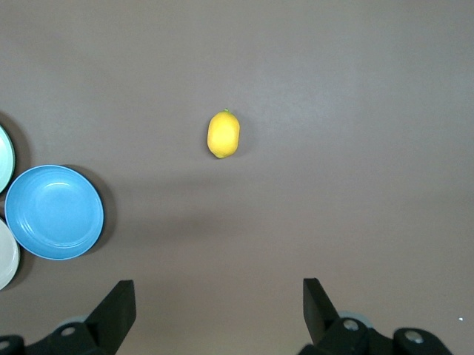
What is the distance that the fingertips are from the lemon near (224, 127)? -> roughly 0.379 m
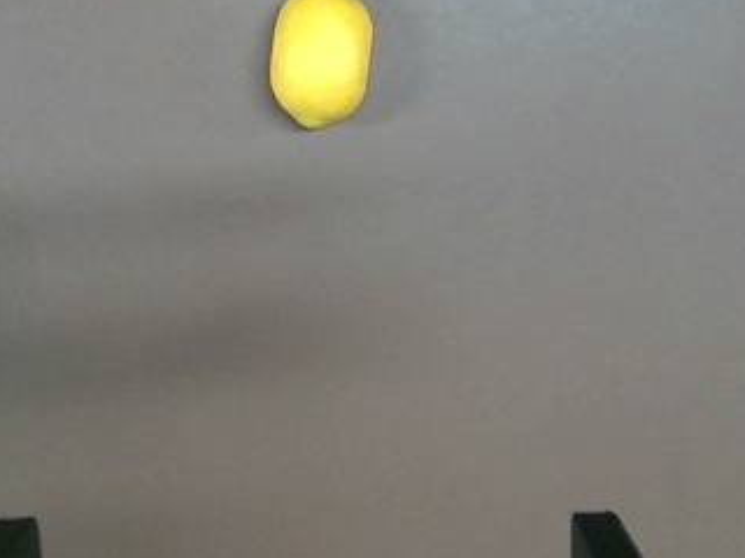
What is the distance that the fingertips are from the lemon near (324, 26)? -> roughly 0.378 m
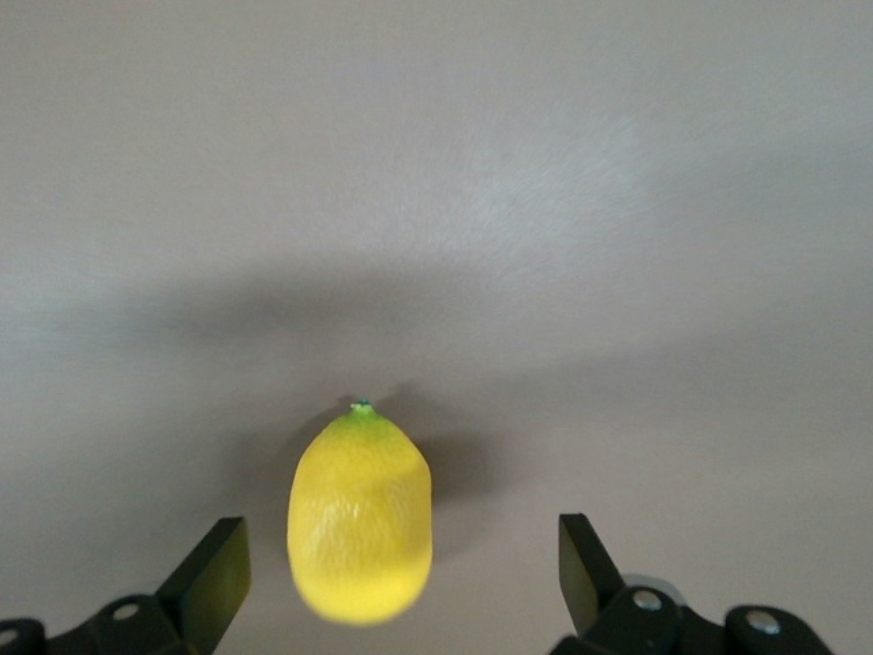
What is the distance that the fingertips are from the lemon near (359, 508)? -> roughly 0.039 m
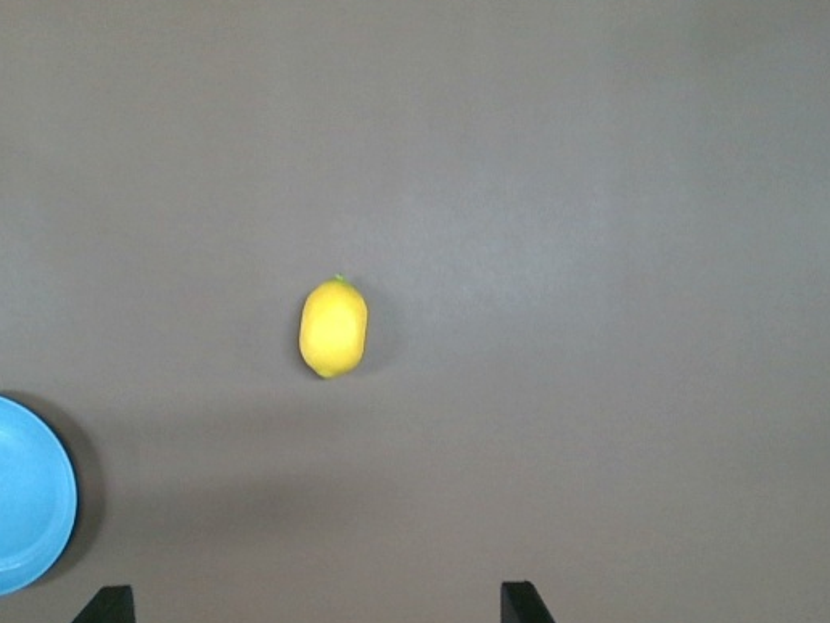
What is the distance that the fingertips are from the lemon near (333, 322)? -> roughly 0.380 m
